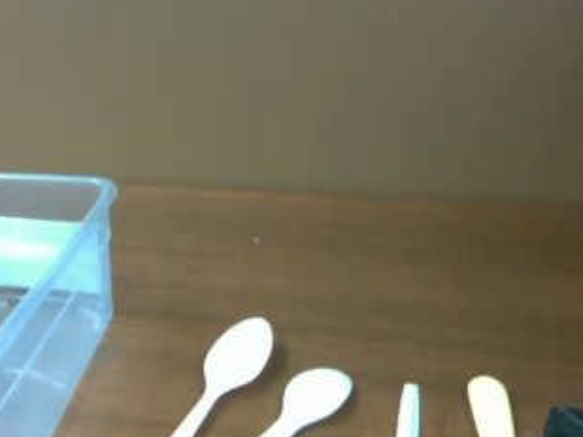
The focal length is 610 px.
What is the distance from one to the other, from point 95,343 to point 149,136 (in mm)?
282

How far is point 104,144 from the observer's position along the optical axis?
630mm

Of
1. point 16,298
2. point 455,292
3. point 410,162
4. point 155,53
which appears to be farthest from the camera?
point 410,162

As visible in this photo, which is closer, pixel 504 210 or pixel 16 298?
pixel 16 298

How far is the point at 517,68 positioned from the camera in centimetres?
57.2

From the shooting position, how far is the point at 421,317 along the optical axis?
0.449 metres

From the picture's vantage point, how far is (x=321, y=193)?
64.2 cm

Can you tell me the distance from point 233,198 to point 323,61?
0.529ft

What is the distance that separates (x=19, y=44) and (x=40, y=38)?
0.076 feet

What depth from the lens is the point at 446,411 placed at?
364mm

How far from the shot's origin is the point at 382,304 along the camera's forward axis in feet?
1.515

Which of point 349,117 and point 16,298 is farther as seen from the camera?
point 349,117

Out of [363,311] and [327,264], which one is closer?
[363,311]

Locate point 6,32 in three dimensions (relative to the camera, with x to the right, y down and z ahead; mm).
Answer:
(-282, -184, 579)

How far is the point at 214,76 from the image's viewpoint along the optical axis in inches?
23.22

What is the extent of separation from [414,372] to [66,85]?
0.435 meters

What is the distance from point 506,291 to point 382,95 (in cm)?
21.8

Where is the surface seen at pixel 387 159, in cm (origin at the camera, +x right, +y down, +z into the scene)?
(9.5, -6.0, 62.2)

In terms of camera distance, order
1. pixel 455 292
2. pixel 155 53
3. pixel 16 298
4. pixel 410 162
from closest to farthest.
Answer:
1. pixel 16 298
2. pixel 455 292
3. pixel 155 53
4. pixel 410 162

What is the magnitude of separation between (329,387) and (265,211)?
0.827 ft

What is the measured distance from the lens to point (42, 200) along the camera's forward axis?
0.398 metres

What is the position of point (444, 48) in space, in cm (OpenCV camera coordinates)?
(13.8, -15.6, 56.7)

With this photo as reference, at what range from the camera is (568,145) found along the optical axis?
60.5 cm
